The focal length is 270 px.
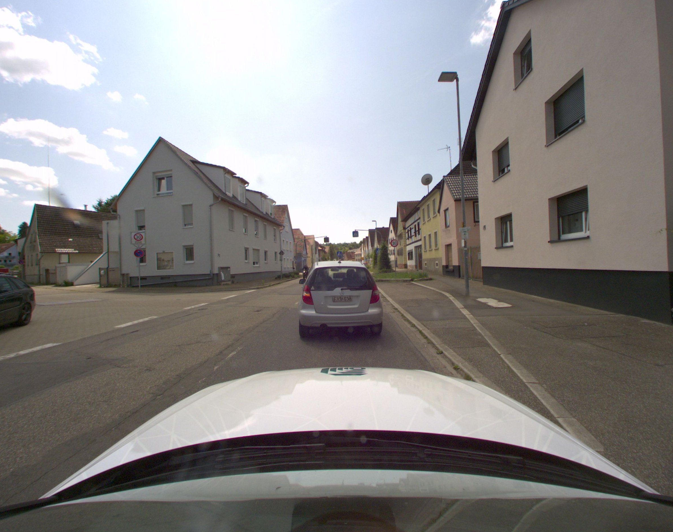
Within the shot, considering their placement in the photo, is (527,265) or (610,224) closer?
(610,224)

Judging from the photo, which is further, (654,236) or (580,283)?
(580,283)

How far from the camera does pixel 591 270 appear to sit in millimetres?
6583

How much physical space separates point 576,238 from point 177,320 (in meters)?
10.9

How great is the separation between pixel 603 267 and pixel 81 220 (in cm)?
5028

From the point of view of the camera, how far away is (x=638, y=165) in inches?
209

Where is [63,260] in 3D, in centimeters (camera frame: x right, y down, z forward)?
(-3237, -63, 3299)

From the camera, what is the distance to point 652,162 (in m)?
5.05

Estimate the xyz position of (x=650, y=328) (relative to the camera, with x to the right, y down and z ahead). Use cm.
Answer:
(550, 108, 477)

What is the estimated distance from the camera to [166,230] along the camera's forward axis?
68.9 ft

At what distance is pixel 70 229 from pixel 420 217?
4287 centimetres

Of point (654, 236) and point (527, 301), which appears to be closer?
point (654, 236)

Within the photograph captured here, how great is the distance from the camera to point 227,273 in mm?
21466

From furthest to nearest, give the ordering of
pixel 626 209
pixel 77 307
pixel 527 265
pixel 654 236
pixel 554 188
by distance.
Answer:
1. pixel 77 307
2. pixel 527 265
3. pixel 554 188
4. pixel 626 209
5. pixel 654 236

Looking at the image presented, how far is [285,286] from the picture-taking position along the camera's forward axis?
19754mm

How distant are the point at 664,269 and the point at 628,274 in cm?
69

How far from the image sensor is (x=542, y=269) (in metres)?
8.53

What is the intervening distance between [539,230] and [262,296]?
11.4 m

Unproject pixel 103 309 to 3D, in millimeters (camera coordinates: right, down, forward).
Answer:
(-8590, 1570, 10243)

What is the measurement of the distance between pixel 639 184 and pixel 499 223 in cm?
624

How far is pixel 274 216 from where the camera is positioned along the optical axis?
34.2 meters

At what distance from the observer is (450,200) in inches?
755

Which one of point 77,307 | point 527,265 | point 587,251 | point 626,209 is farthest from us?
point 77,307
